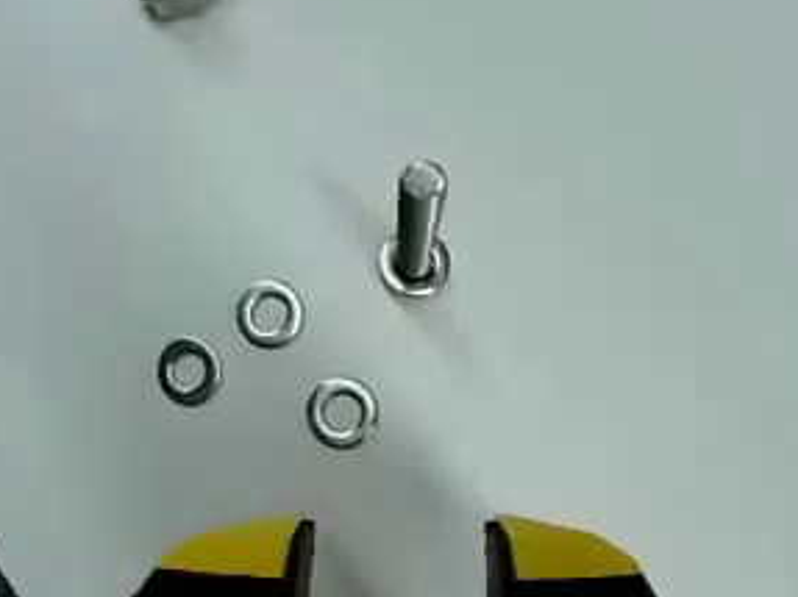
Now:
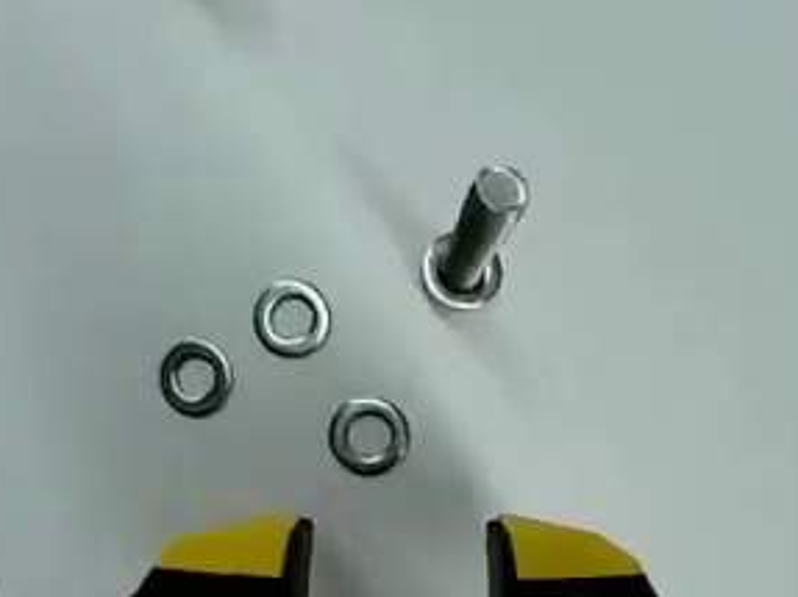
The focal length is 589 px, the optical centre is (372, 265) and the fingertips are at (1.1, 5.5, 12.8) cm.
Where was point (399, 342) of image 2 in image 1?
[362, 329]
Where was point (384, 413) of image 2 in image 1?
[354, 392]
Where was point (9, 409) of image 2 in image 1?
[22, 411]
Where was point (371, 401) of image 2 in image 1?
[342, 381]
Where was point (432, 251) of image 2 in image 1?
[387, 247]
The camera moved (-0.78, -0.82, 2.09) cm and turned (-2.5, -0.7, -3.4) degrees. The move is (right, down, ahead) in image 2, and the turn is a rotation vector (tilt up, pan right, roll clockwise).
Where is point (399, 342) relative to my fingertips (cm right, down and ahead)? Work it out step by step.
In image 1: (362, 329)
Lens distortion: small
With the camera's turn undone = (362, 329) rotated by (2.5, 0.7, 3.4) degrees = (366, 303)
Shift in y = 303 - 342 = -39 px
Pixels from centre = 303 - 265 = 38 px
Depth = (focal length * move down - pixels from centre * move ahead) / shift = (589 * (-0.82) - 38 * 2.09) / (-39) = (-482.98 - 79.42) / (-39) = -562.4 / (-39) = 14.4 cm
Right of the camera = (x - centre x) * depth / focal length = (399 - 372) * 14.4 / 589 = 0.7 cm
Down from the camera = (y - centre y) * depth / focal length = (342 - 265) * 14.4 / 589 = 1.9 cm
From the fingertips = (right, down, depth) - fingertips = (0.7, 1.9, 14.4) - (1.1, 5.5, 12.8) = (-0.4, -3.6, 1.6) cm
Is that point where the fingertips would close? no
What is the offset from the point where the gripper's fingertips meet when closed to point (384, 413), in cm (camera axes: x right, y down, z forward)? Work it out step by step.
In image 1: (354, 392)
Lens distortion: small
With the camera's turn undone = (354, 392) rotated by (2.5, 0.7, 3.4) degrees = (355, 364)
Shift in y = 364 - 413 = -49 px
Pixels from centre = 364 - 265 = 99 px
Depth = (focal length * move down - pixels from centre * move ahead) / shift = (589 * (-0.82) - 99 * 2.09) / (-49) = (-482.98 - 206.91) / (-49) = -689.89 / (-49) = 14.1 cm
Right of the camera = (x - centre x) * depth / focal length = (384 - 372) * 14.1 / 589 = 0.3 cm
Down from the camera = (y - centre y) * depth / focal length = (413 - 265) * 14.1 / 589 = 3.5 cm
From the fingertips = (right, down, depth) - fingertips = (0.3, 3.5, 14.1) - (1.1, 5.5, 12.8) = (-0.8, -2.0, 1.3) cm
Is that point where the fingertips would close? no
